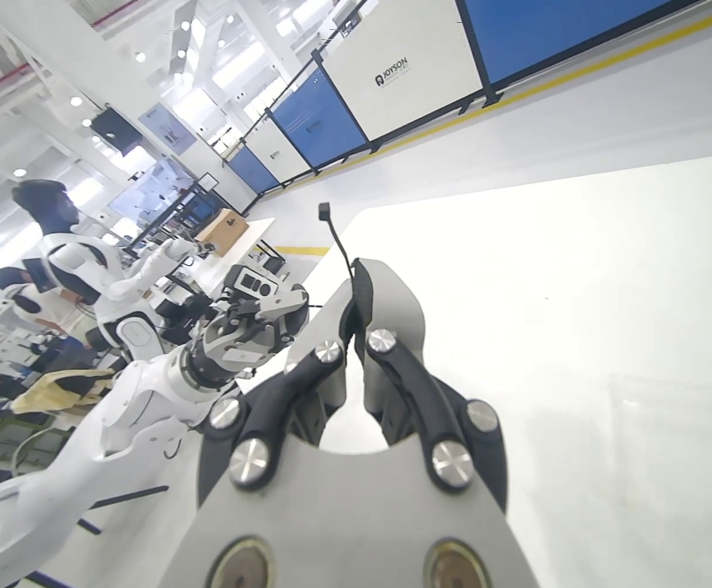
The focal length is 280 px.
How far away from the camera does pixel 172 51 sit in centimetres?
443.8

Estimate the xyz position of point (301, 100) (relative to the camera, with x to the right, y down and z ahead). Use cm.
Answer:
(-61.1, -226.4, 295.8)

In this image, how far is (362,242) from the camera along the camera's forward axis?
0.67 metres

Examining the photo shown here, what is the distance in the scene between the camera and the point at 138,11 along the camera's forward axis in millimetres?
3881

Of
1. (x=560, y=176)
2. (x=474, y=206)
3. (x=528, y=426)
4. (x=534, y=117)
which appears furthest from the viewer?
(x=534, y=117)

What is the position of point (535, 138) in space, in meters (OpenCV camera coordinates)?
(1.060, -0.916, 1.485)

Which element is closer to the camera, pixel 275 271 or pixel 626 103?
pixel 626 103

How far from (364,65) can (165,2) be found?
4.38 m

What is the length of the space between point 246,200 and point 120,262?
400.5cm

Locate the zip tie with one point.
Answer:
[337, 240]

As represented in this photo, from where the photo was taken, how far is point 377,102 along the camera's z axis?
2.54m

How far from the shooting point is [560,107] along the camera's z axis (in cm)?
149.9

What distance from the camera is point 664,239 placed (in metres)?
0.27

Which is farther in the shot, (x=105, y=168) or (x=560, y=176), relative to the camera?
(x=105, y=168)

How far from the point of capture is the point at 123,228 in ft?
14.38

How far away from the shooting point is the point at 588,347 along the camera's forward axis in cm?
26.7

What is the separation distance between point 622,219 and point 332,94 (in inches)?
126.60

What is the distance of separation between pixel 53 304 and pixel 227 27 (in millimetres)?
5584
